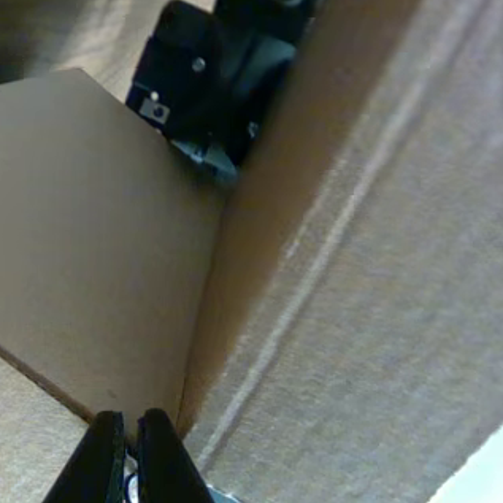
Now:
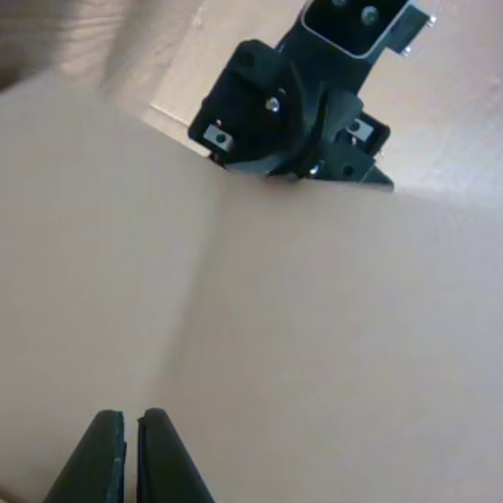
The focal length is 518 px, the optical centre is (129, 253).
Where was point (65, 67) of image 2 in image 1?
[83, 36]
